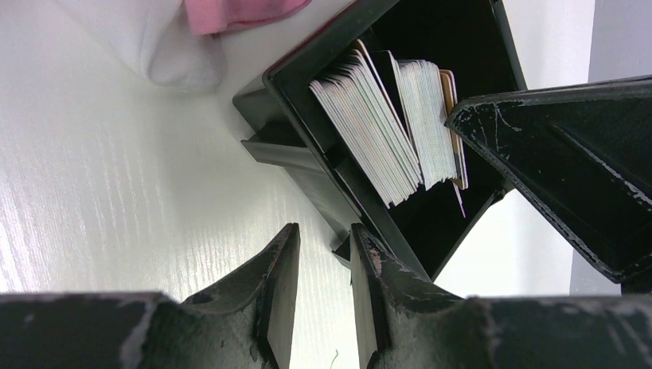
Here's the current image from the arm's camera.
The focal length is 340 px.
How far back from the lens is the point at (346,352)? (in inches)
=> 9.3 in
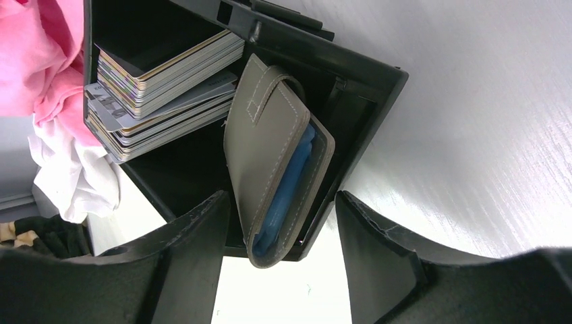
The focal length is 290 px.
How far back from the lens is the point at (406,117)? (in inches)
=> 5.9 in
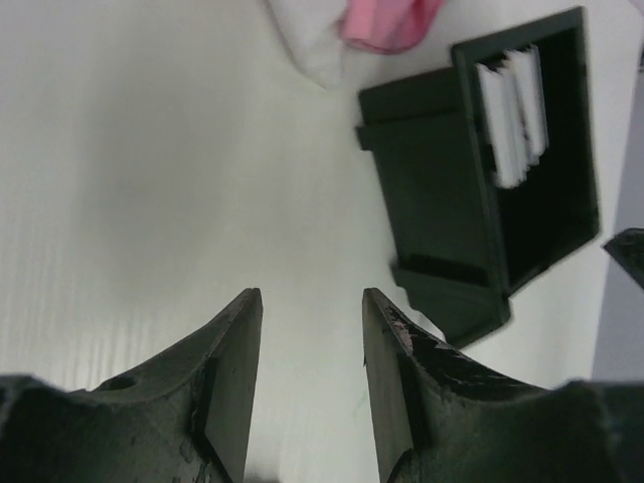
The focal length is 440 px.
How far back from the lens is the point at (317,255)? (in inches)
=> 9.6 in
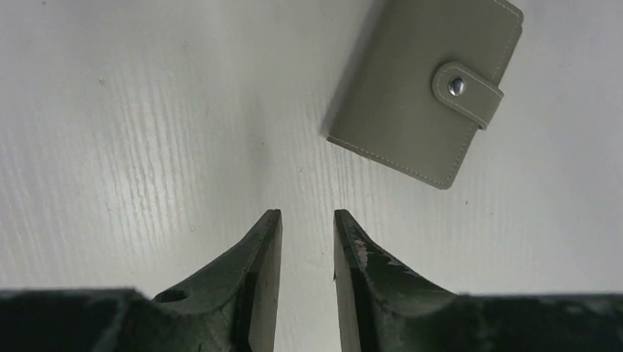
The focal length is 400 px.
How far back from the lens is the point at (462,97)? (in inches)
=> 8.0 in
